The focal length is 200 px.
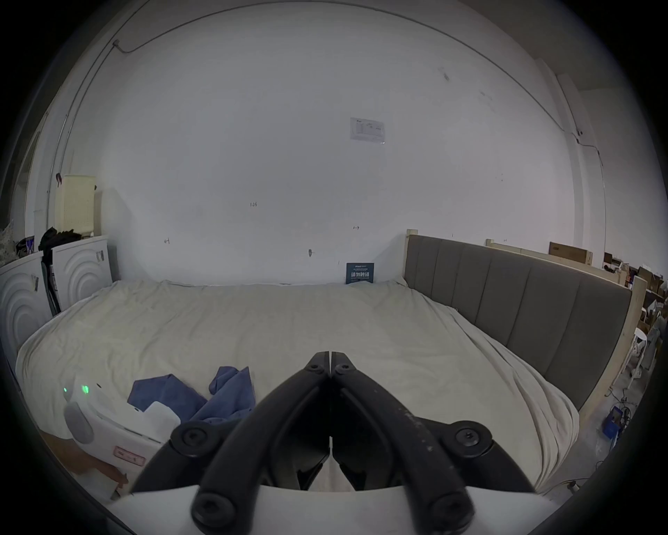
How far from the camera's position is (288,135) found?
38.88 inches

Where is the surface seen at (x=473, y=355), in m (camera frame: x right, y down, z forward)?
(0.396, 0.248, 0.437)

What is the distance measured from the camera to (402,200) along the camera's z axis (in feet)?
3.852

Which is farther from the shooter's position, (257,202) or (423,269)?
(257,202)

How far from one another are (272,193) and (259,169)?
0.173 m

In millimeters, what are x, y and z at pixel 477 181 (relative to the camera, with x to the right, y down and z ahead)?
(1156, -692, 1219)

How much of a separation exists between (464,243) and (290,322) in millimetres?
729

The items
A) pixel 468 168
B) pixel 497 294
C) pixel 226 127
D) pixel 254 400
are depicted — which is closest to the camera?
pixel 254 400

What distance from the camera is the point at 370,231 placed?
118.9 cm

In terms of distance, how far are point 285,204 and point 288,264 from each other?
13.81 inches

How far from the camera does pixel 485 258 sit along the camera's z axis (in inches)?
21.33

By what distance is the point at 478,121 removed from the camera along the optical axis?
43.29 inches

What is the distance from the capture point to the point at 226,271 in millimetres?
1108

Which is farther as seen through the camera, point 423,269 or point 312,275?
point 312,275

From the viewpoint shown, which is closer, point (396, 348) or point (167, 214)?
point (396, 348)

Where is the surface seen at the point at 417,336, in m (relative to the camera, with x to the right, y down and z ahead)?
(0.266, 0.217, 0.572)

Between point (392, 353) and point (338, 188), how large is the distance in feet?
3.071

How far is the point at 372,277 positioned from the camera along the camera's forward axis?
1.254 metres

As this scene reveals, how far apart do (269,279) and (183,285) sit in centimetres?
54.6

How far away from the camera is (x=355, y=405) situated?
0.212 ft

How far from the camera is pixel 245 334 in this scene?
0.558 m

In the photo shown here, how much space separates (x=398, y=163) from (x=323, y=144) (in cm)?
48.8

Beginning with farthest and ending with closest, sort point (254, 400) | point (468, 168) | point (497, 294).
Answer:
point (468, 168) > point (497, 294) > point (254, 400)
